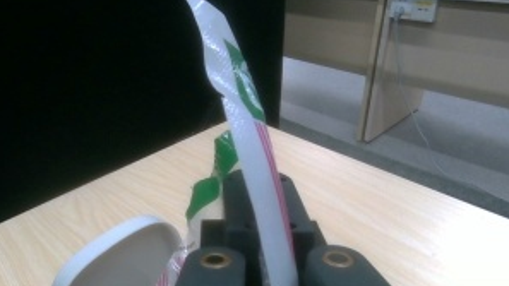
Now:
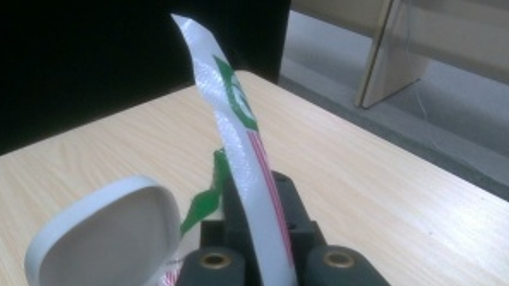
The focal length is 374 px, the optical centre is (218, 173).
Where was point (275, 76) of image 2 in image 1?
[275, 119]
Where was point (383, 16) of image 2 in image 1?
[372, 54]
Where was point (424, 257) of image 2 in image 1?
[430, 279]
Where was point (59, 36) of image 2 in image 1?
[69, 100]
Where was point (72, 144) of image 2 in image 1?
[86, 198]
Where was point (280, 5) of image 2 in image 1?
[273, 54]
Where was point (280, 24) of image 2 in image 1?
[275, 71]
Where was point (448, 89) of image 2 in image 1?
[447, 117]
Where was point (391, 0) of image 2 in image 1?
[378, 40]
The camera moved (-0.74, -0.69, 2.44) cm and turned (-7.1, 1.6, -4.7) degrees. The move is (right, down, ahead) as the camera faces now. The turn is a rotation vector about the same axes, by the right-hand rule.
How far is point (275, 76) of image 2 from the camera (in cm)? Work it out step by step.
Match in image 1: (275, 119)
Lens distortion: small
With the camera's turn undone = (275, 119) rotated by (7.1, -1.6, 4.7) degrees = (272, 76)
Parallax in x = 272 - 275 = -3 px, too small to triangulate
Depth by eye: about 134.3 cm
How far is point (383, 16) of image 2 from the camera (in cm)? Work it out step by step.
Match in image 1: (372, 54)
Lens distortion: small
With the camera's turn undone = (372, 54) rotated by (7.1, -1.6, 4.7) degrees = (378, 16)
Parallax in x = 378 - 383 = -5 px, too small to triangulate
Depth by eye: about 147.3 cm
